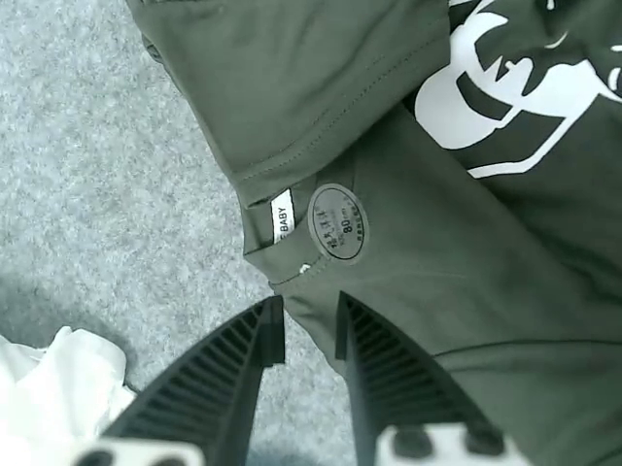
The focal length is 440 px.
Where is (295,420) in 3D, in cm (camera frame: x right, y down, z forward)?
(-0.7, 9.0, 21.3)

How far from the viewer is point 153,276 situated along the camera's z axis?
23.2 centimetres

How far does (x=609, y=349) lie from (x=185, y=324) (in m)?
0.192

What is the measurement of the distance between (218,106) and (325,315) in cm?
11.0

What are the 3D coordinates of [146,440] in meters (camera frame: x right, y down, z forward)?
(-0.029, 0.037, 0.078)

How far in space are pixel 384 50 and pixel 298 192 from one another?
0.072 metres

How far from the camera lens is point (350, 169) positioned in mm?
202

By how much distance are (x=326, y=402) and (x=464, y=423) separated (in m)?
0.136

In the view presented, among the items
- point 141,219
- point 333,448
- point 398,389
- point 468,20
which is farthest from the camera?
point 141,219

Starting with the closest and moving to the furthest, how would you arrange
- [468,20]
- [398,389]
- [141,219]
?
1. [398,389]
2. [468,20]
3. [141,219]

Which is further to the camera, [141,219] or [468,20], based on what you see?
[141,219]

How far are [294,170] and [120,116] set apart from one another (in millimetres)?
107

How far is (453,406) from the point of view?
0.282ft

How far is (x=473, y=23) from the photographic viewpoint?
0.171 m

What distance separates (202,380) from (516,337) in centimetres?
14.3

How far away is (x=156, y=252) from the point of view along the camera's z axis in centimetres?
23.2

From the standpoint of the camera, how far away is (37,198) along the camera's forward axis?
25.4cm

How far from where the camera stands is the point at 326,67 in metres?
0.192

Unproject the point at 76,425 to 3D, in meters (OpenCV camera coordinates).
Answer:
(-0.114, 0.094, 0.215)

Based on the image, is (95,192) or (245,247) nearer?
(245,247)

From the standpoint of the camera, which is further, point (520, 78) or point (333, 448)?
point (333, 448)

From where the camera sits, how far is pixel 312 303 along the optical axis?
20.8 centimetres

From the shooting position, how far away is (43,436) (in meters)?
0.209
